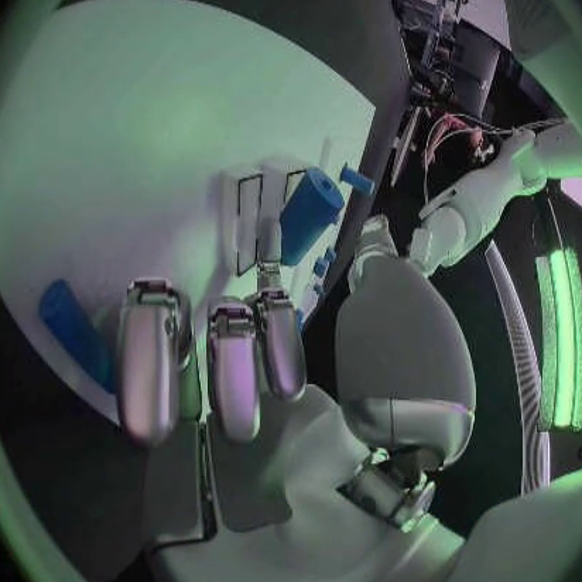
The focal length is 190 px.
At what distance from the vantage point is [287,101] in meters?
0.097

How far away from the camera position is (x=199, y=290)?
0.383 feet

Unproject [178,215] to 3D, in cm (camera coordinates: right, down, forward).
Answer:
(-5.5, -2.8, 8.1)

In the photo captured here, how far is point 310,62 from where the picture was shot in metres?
0.092

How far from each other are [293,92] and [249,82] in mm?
39

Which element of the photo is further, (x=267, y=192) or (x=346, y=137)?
(x=346, y=137)

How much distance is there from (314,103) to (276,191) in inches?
2.75

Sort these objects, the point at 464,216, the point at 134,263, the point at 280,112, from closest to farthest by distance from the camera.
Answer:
the point at 134,263 → the point at 280,112 → the point at 464,216

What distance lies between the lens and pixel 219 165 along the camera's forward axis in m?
0.086

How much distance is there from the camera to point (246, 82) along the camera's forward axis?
0.232 feet

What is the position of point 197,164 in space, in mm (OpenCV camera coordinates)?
(-45, -47, 76)

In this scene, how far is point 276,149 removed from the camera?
11.2 cm

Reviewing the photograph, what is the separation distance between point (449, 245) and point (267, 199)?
34.3cm

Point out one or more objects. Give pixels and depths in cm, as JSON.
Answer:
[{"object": "blue cylinder", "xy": [308, 216], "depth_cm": 12.0}]

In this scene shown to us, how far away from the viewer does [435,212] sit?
0.952 ft

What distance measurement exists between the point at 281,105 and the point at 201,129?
0.185 ft

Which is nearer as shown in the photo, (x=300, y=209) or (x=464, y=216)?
(x=300, y=209)

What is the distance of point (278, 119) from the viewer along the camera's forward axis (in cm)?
10.0
